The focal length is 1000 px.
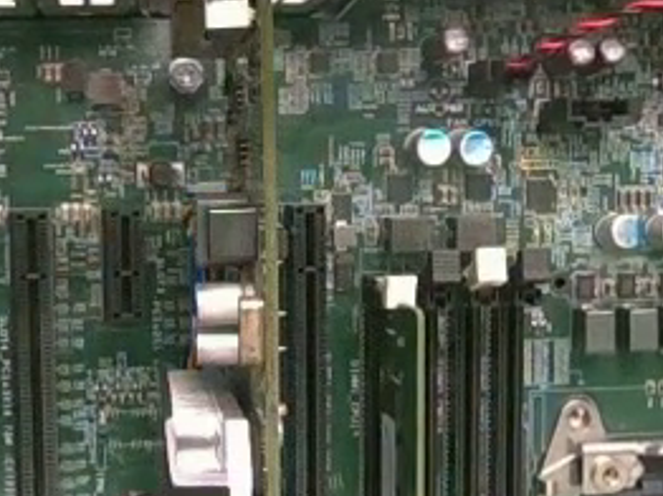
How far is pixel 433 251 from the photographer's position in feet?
0.734

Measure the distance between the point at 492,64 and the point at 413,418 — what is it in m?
0.079

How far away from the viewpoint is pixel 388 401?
0.227 m

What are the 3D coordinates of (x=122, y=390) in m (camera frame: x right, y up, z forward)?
(-0.048, -0.033, 0.226)

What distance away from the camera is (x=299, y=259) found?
8.93 inches

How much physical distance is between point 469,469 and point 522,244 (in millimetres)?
55

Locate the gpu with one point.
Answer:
[236,454]

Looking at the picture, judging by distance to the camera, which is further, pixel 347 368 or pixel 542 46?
pixel 347 368

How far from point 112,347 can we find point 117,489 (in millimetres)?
33

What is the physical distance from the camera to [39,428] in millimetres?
219

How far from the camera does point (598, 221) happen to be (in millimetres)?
249

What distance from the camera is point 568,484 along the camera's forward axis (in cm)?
25.2

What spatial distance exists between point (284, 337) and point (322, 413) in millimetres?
20

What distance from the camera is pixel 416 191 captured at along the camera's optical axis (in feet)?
0.783

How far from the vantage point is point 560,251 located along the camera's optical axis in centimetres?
24.8

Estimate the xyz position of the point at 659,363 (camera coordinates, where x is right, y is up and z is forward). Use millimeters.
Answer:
(77, -28, 256)

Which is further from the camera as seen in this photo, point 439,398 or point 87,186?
point 439,398
